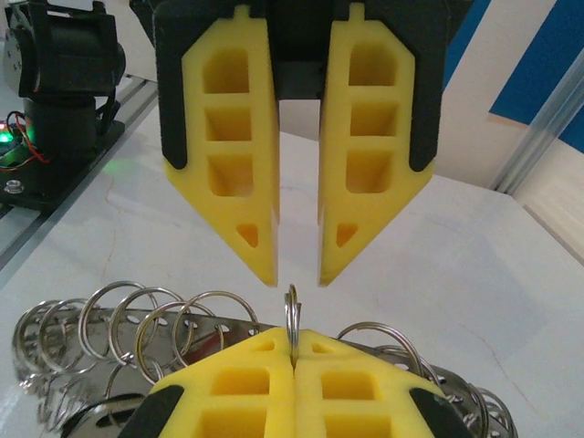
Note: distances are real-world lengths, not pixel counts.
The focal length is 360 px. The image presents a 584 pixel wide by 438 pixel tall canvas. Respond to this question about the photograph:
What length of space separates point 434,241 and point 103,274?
395 millimetres

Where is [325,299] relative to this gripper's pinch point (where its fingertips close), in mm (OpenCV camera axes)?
(31, 41, 236)

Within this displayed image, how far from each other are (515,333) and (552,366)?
4.1cm

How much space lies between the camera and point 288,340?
0.082m

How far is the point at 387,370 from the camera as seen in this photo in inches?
2.74

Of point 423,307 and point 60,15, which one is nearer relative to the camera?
point 60,15

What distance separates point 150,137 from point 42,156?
5.75 inches

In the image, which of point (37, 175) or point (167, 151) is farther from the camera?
point (37, 175)

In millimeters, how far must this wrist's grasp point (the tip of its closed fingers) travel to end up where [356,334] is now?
229

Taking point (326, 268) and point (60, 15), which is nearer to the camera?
point (326, 268)

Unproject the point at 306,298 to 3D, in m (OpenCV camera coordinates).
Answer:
(0.014, 0.072, 0.324)

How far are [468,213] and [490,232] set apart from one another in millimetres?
47

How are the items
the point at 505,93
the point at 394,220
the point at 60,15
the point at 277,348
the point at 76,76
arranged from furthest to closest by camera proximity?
1. the point at 505,93
2. the point at 394,220
3. the point at 76,76
4. the point at 60,15
5. the point at 277,348

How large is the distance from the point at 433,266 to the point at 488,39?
0.458 m

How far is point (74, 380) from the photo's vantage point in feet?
0.655

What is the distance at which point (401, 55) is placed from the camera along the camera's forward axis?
80 millimetres

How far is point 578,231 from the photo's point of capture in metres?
0.615

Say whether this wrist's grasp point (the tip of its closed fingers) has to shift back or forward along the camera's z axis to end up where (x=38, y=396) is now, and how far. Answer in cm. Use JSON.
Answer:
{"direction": "forward", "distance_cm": 10.5}

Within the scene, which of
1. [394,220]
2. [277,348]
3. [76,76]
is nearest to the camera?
[277,348]

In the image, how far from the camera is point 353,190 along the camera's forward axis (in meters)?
0.093

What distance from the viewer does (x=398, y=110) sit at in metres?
0.082

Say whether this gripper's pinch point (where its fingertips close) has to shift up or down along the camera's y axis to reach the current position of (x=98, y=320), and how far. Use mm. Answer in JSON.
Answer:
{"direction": "down", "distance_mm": 27}

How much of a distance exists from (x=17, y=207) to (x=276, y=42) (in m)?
0.313

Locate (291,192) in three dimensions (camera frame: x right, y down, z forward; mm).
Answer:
(2, -35, 473)

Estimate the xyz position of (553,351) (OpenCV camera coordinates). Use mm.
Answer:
(272, 137, 367)

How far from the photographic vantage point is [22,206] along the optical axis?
313mm

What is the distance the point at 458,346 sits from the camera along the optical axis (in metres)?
0.332
